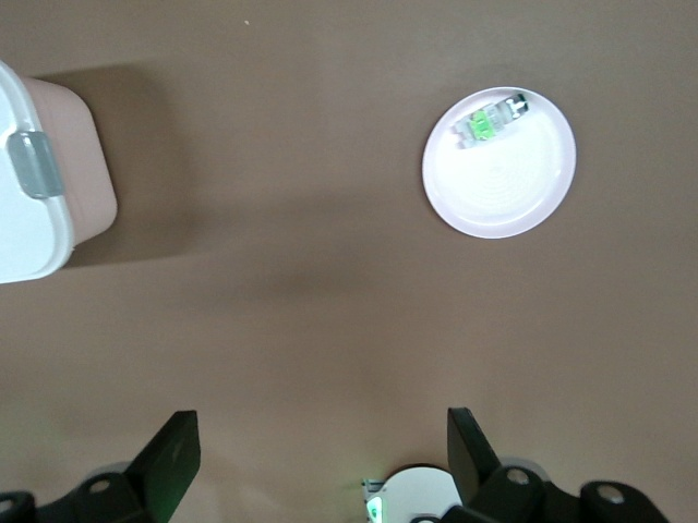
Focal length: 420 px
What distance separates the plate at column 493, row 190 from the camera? 54.5 centimeters
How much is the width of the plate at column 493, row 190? 18.6 centimeters
